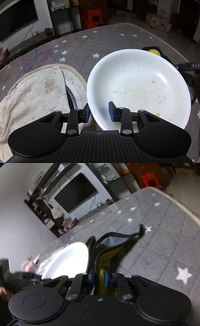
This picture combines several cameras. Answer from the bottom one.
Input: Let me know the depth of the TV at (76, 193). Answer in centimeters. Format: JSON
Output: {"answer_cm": 202.6}
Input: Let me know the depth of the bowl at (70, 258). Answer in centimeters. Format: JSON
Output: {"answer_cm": 25.4}
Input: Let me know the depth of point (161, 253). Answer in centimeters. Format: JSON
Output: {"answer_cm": 12.7}
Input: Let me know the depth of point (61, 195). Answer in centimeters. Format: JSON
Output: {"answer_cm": 208.3}
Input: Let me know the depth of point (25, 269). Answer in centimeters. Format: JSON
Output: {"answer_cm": 58.5}
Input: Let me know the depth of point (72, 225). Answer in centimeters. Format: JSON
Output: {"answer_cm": 242.4}
